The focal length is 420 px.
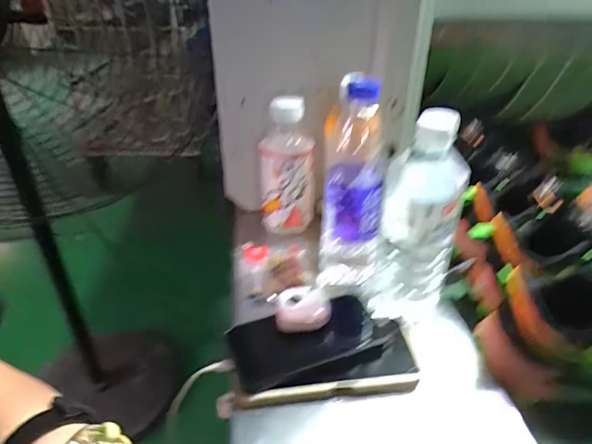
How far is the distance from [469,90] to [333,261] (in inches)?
13.53

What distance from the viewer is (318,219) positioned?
64.1 centimetres

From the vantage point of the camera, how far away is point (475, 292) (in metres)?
0.473

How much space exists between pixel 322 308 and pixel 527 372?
0.646ft

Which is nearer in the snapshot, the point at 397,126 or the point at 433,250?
the point at 433,250

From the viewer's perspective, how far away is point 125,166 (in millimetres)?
1452

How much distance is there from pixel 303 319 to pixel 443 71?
404 millimetres

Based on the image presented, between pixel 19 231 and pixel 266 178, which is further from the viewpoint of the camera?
pixel 19 231

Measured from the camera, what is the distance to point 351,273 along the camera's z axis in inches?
19.02

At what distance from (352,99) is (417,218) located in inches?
5.13

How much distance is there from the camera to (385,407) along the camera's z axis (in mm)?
385

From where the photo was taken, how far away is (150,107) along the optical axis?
1.848m

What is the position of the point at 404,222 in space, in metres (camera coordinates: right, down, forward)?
(0.098, 0.000, 0.378)

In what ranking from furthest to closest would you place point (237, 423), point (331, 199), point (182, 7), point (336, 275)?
point (182, 7)
point (336, 275)
point (331, 199)
point (237, 423)

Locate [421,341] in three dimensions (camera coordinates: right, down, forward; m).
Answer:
(0.124, 0.118, 0.414)

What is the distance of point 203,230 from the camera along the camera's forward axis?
141.8cm

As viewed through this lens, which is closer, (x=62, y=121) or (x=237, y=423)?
(x=237, y=423)

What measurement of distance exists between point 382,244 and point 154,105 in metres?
1.661

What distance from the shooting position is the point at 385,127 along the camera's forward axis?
57.2 centimetres

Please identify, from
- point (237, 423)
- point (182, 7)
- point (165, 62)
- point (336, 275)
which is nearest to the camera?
point (237, 423)

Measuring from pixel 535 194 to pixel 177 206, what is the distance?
1.144m

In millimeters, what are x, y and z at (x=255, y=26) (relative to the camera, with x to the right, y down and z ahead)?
(-69, -330, 707)

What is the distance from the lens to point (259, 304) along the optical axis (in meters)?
0.459
